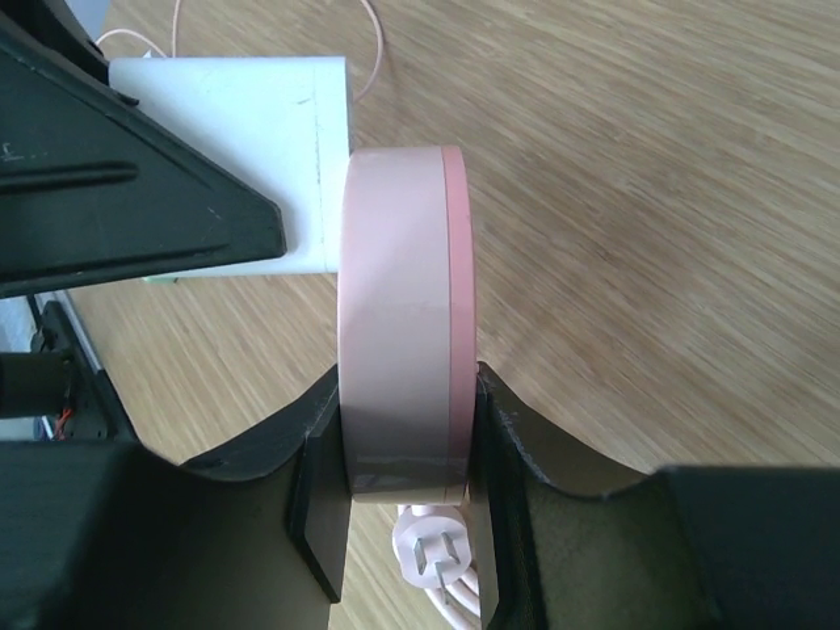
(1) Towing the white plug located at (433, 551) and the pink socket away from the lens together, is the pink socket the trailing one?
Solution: Yes
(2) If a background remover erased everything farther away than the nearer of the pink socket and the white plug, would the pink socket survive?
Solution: Yes
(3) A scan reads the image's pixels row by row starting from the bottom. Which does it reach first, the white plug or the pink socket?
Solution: The white plug
